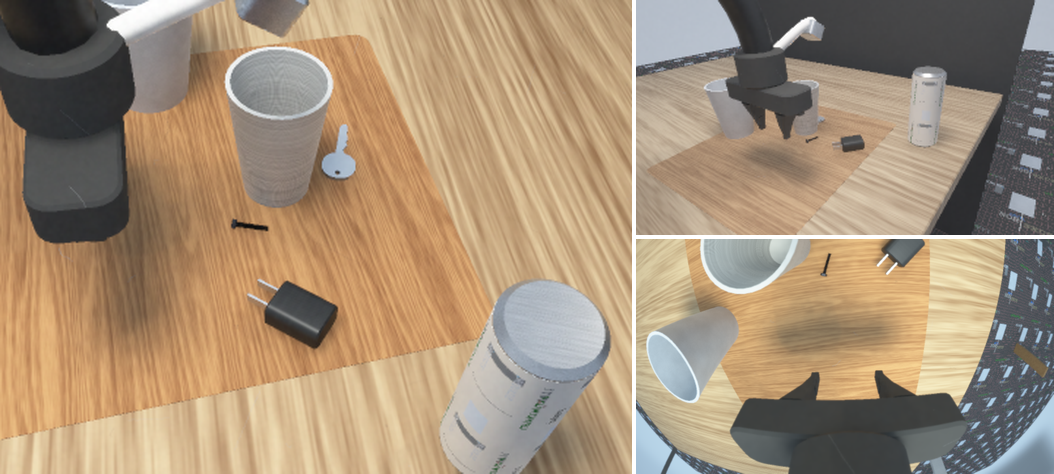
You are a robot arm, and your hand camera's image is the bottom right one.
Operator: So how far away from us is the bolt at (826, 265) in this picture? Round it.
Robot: 16 cm
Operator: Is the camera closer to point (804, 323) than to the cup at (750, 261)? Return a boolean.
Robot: false
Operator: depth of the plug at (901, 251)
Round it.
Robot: 14 cm
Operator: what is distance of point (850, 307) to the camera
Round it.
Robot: 19 cm
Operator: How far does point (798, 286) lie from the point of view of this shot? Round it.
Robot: 17 cm
